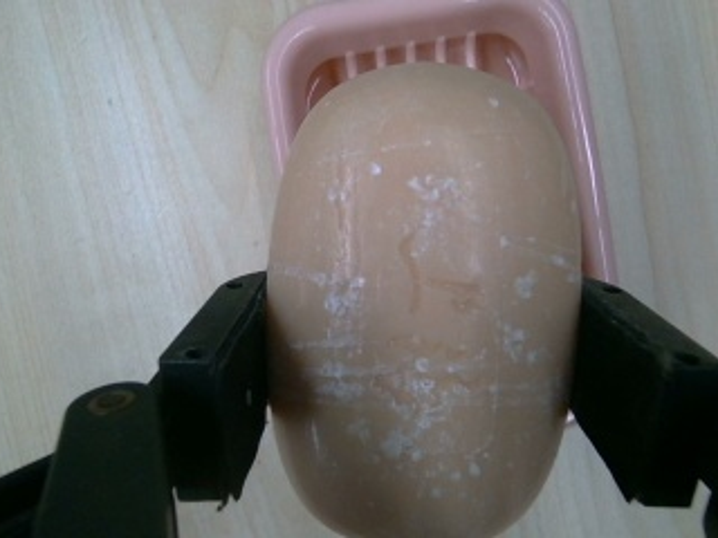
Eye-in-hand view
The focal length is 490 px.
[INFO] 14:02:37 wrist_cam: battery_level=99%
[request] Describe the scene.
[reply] A black gripper holds a rounded, tan bar that looks like soap, with whitish marks on its surface. Behind it is a pink dish with ridges, resting on a light wood-grain surface.
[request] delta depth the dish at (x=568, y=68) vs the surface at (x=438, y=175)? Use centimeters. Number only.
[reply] 5.2
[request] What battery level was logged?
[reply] 99%
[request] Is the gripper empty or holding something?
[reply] The gripper is holding something between its jaws.
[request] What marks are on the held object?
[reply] White specks, smudges and scratches
